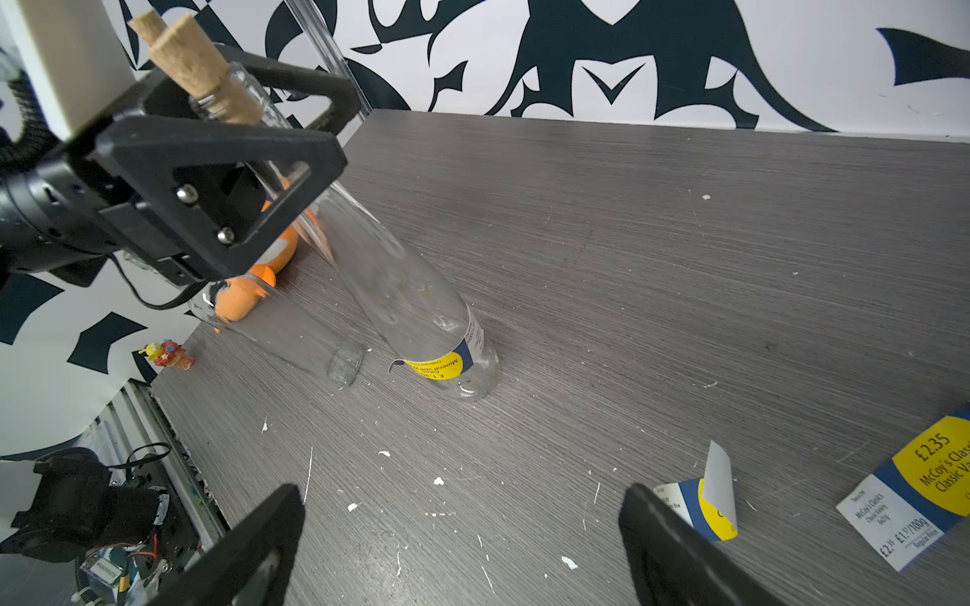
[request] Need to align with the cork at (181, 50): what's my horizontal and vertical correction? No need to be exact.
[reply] 4 inches to the left; 4 inches up
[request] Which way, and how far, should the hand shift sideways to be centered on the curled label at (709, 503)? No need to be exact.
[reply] 7 inches to the right
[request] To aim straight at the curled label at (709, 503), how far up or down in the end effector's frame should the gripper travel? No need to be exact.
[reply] 5 inches down
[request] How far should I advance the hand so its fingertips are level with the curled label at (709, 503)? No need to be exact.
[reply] 4 inches
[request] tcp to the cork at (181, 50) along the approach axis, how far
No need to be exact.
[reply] 3 inches
